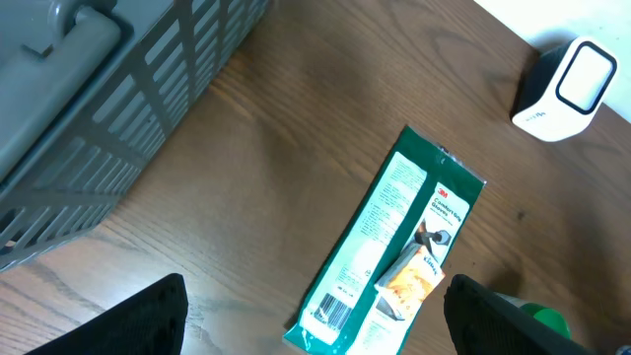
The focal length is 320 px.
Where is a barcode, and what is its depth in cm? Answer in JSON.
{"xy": [331, 315], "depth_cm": 36.0}
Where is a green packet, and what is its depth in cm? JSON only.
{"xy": [424, 190], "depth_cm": 41.5}
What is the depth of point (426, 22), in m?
0.462
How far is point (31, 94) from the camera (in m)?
0.100
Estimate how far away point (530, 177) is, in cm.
48.3
